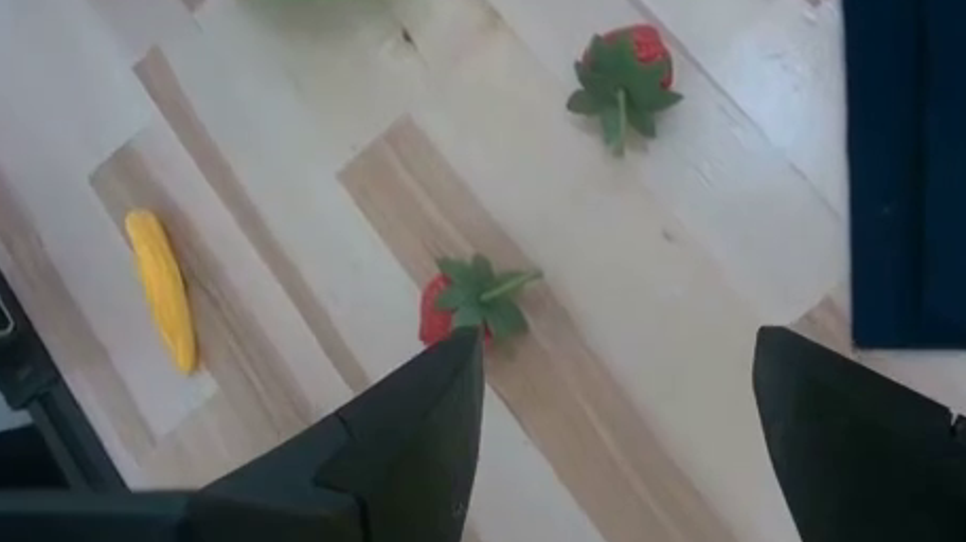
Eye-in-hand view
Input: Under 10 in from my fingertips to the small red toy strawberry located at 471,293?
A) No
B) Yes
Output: B
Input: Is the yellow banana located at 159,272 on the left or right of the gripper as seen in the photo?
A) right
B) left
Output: B
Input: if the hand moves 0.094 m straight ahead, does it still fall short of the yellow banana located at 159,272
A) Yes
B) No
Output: A
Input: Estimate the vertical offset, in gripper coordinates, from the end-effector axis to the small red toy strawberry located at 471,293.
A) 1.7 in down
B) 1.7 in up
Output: A
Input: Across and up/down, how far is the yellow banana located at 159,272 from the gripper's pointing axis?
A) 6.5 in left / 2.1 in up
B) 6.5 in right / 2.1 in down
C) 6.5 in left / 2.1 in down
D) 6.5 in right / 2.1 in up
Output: C
